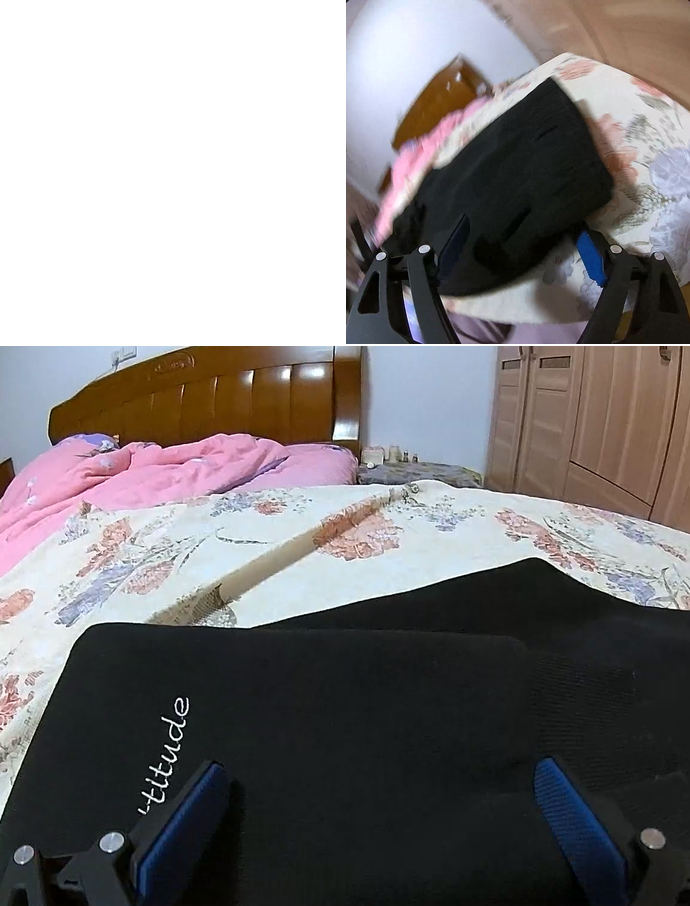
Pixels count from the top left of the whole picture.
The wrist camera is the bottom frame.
Operator: Is the pale wooden stick at (288,554) in excess of 150 mm from the lens? True or false?
Robot: True
Operator: Give the depth of the pink quilt at (102,476) relative to the camera. I need it in millimeters.
Robot: 1039 mm
Operator: What distance separates the wooden headboard at (216,392) from the camera? I need it in millimeters.
Robot: 1374 mm
Operator: Guess how far the spot at pixel (299,605) is from the lens. I need it in millimeters.
Robot: 245 mm
